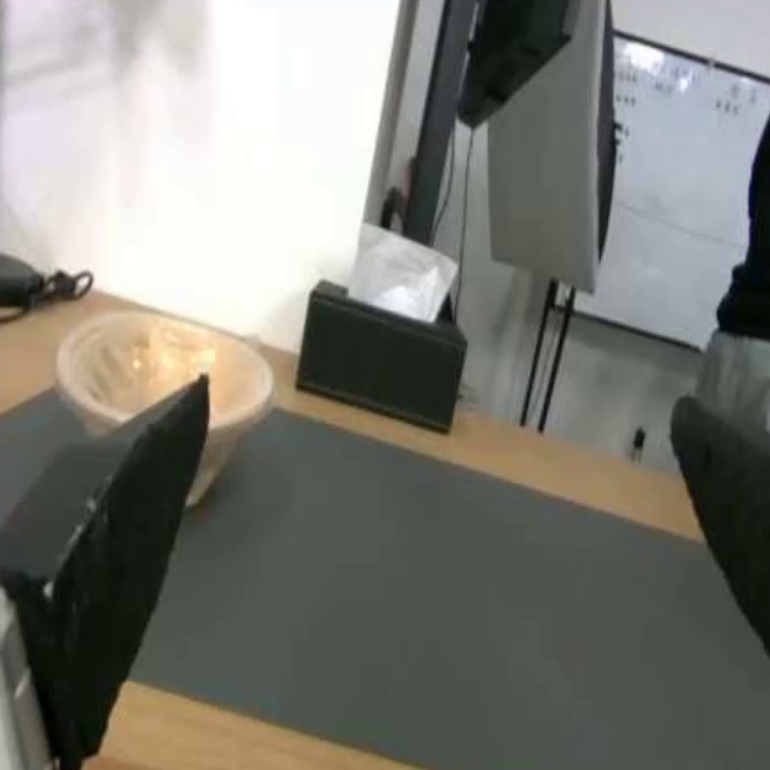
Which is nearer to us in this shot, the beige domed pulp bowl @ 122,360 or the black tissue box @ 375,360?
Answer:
The beige domed pulp bowl
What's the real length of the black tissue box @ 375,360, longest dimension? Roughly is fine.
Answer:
19 centimeters
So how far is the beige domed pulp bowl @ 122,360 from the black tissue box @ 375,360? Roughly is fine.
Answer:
31 centimeters
